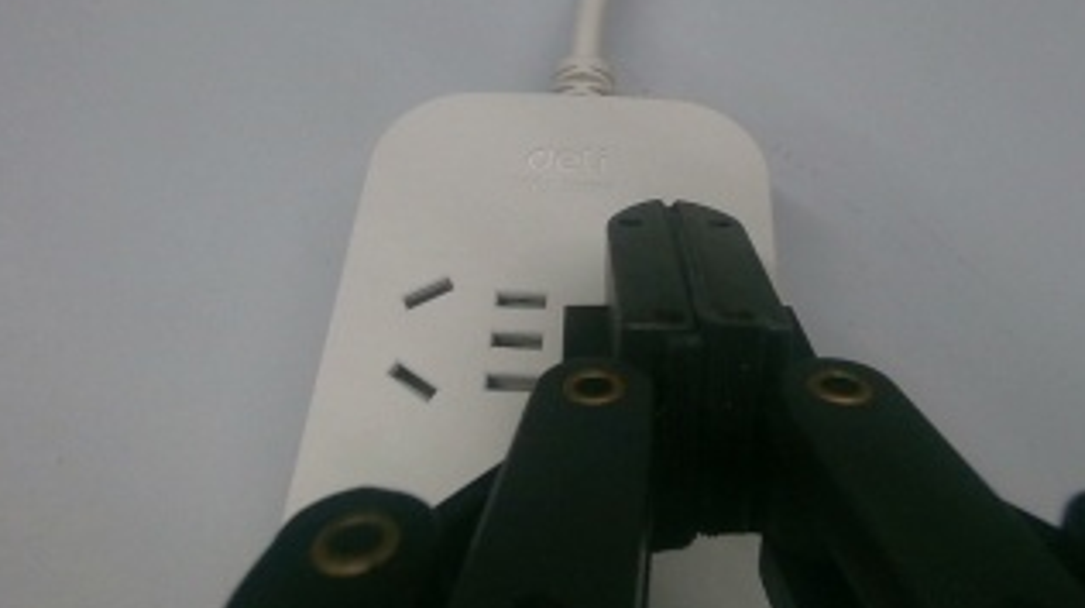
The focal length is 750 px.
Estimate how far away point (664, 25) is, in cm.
18.3
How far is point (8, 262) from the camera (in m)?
0.150
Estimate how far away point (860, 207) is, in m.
0.158
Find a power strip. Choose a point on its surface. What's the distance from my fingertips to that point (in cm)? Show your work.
Where the fingertips would meet: pixel (645, 263), depth ≈ 11.2 cm
Power strip: pixel (503, 176), depth ≈ 12.3 cm
Ahead = object depth − fingertip depth = 12.3 − 11.2 = 1.1 cm
Right of the fingertips ≈ -2.2 cm
Down from the fingertips ≈ -1.4 cm
Distance = √(ahead² + right² + down²) = √(1.1² + (-2.2)² + (-1.4)²) = 2.8 cm
